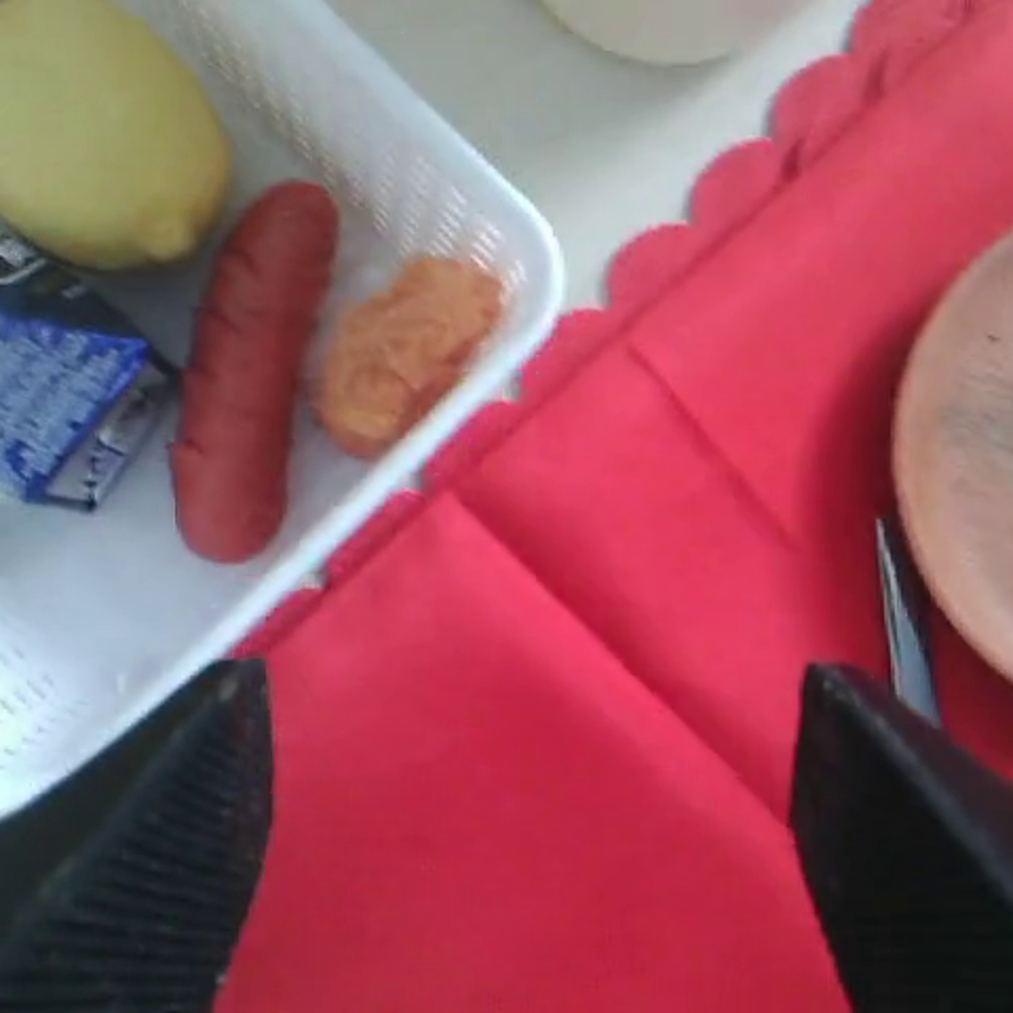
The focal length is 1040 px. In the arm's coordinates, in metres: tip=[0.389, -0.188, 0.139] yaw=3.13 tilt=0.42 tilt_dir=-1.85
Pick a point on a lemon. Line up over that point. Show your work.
Lemon: pixel (83, 127)
Spot straight below the gripper: (472, 609)
Offset right in the image: about -0.085 m
Offset up in the image: about 0.106 m
Image right, in the arm's axes = (cos(yaw), sin(yaw)) = (cos(3.13), sin(3.13)) = (-1.000, 0.012)
Image up, in the arm's axes = (-sin(yaw), cos(yaw)) = (-0.012, -1.000)
Move = offset right * image right + offset up * image up = -0.085 * (-1.000, 0.012) + 0.106 * (-0.012, -1.000) = (0.084, -0.107) m
New position = tip + move = (0.389, -0.188) + (0.084, -0.107) = (0.473, -0.295) m
Length of the move = sqrt(0.084^2 + (-0.107)^2) = 0.136 m
Lined up to begin with (within 0.02 m)? 0.136 >= 0.02, so no
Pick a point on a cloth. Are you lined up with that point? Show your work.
Cloth: pixel (530, 684)
Spot straight below the gripper: (472, 609)
Offset right in the image: about 0.015 m
Offset up in the image: about -0.020 m
Image right, in the arm's axes = (cos(yaw), sin(yaw)) = (cos(3.13), sin(3.13)) = (-1.000, 0.012)
Image up, in the arm's axes = (-sin(yaw), cos(yaw)) = (-0.012, -1.000)
Move = offset right * image right + offset up * image up = 0.015 * (-1.000, 0.012) + (-0.020) * (-0.012, -1.000) = (-0.015, 0.020) m
New position = tip + move = (0.389, -0.188) + (-0.015, 0.020) = (0.374, -0.168) m
Length of the move = sqrt((-0.015)^2 + 0.020^2) = 0.025 m
Lined up (within 0.02 m)? 0.025 >= 0.02, so no
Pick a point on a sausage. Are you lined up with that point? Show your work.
Sausage: pixel (252, 370)
Spot straight below the gripper: (472, 609)
Offset right in the image: about -0.054 m
Offset up in the image: about 0.058 m
Image right, in the arm's axes = (cos(yaw), sin(yaw)) = (cos(3.13), sin(3.13)) = (-1.000, 0.012)
Image up, in the arm's axes = (-sin(yaw), cos(yaw)) = (-0.012, -1.000)
Move = offset right * image right + offset up * image up = -0.054 * (-1.000, 0.012) + 0.058 * (-0.012, -1.000) = (0.053, -0.059) m
New position = tip + move = (0.389, -0.188) + (0.053, -0.059) = (0.442, -0.247) m
Length of the move = sqrt(0.053^2 + (-0.059)^2) = 0.079 m
Lined up (within 0.02 m)? 0.079 >= 0.02, so no
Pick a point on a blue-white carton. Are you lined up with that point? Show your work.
Blue-white carton: pixel (20, 370)
Spot straight below the gripper: (472, 609)
Offset right in the image: about -0.097 m
Offset up in the image: about 0.054 m
Image right, in the arm's axes = (cos(yaw), sin(yaw)) = (cos(3.13), sin(3.13)) = (-1.000, 0.012)
Image up, in the arm's axes = (-sin(yaw), cos(yaw)) = (-0.012, -1.000)
Move = offset right * image right + offset up * image up = -0.097 * (-1.000, 0.012) + 0.054 * (-0.012, -1.000) = (0.096, -0.055) m
New position = tip + move = (0.389, -0.188) + (0.096, -0.055) = (0.485, -0.243) m
Length of the move = sqrt(0.096^2 + (-0.055)^2) = 0.111 m
Lined up (within 0.02 m)? 0.111 >= 0.02, so no
